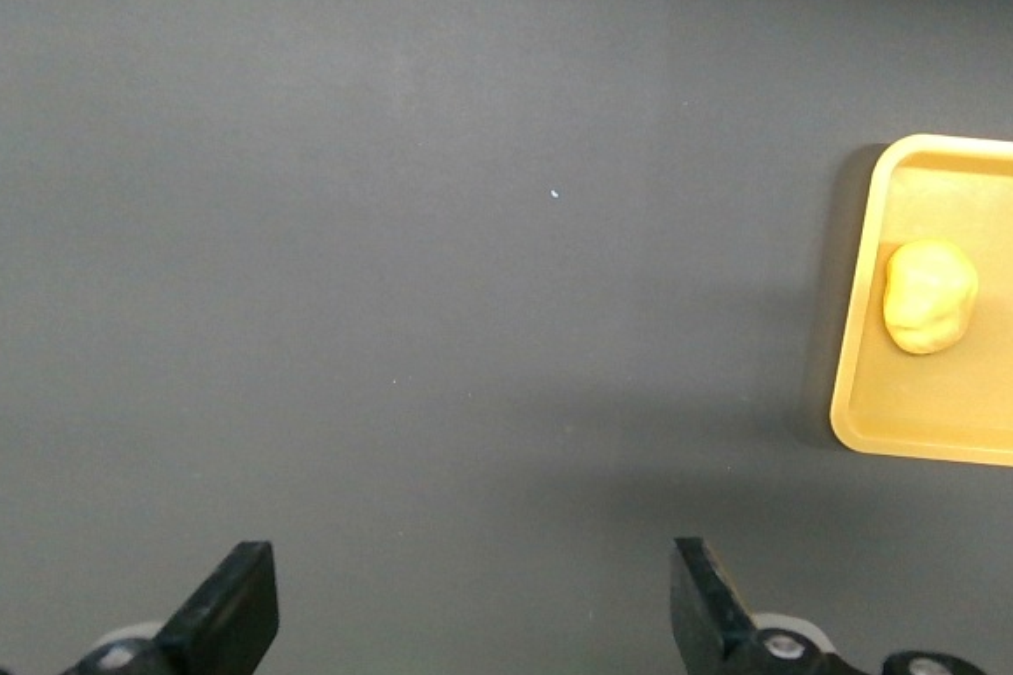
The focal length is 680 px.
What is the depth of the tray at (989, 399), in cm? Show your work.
True size ≈ 26.4 cm
Edges: (949, 458), (977, 140)
Size in the image = sqrt((977 - 949)^2 + (458 - 140)^2) = 319 px
Depth = focal length * true size / size in the image = 680 * 26.4 / 319 = 56.3 cm
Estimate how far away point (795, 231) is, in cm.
57.1
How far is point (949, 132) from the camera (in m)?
0.552
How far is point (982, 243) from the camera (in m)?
0.565
